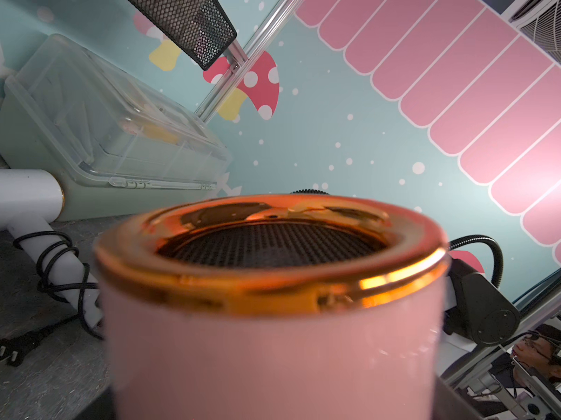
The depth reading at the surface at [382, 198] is 67.6 cm.
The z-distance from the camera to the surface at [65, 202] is 34.9 cm.
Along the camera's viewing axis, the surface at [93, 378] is 27.5 cm out.
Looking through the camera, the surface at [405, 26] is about 63.3 cm away.
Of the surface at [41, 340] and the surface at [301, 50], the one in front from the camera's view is the surface at [41, 340].
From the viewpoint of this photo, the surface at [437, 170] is 64.2 cm away.
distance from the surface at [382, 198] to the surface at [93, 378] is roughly 68.3 cm
